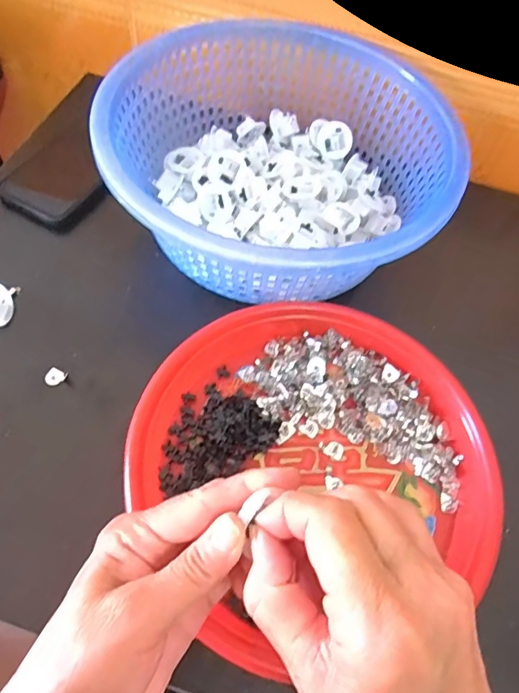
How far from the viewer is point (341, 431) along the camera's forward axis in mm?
352

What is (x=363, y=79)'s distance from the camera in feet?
1.444

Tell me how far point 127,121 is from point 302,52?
18.0 centimetres

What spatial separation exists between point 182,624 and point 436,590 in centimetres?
12.6

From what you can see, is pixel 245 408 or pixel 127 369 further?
pixel 127 369

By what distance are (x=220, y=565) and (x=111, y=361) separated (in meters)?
0.225

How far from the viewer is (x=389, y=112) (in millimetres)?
438

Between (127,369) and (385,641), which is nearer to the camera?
(385,641)

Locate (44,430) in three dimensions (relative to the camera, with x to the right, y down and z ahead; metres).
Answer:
(-0.156, 0.061, 0.348)

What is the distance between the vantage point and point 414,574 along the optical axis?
160mm

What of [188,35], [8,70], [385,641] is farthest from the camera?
[8,70]

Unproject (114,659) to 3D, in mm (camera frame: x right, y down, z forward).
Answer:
(-55, 118, 181)

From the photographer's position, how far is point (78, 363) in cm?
36.9

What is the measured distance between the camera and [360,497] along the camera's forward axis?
18.7cm

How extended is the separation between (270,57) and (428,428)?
1.187 feet

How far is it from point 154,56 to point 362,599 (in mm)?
419

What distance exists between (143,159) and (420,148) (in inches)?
9.49

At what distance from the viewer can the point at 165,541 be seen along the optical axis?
0.212 meters

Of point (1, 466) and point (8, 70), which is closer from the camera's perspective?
point (1, 466)

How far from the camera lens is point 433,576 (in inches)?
6.29

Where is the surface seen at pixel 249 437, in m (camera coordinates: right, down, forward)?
(-0.007, 0.063, 0.334)

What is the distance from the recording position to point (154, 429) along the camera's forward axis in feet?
1.063

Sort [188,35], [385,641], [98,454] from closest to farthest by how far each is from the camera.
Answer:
[385,641]
[98,454]
[188,35]
